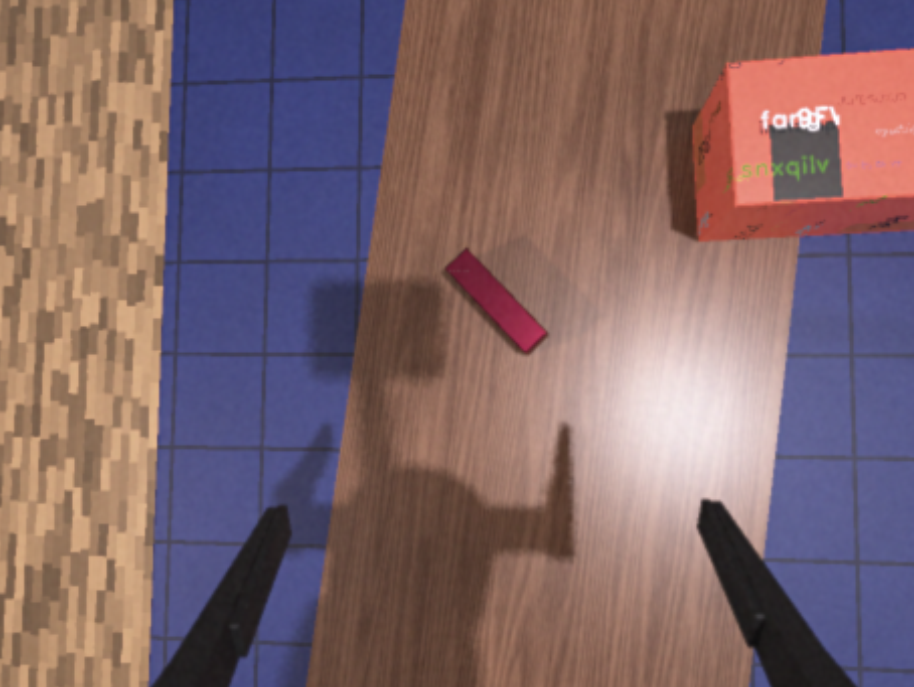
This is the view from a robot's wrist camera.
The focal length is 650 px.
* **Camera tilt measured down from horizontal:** 81 deg
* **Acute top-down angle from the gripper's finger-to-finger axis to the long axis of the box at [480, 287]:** 47 deg
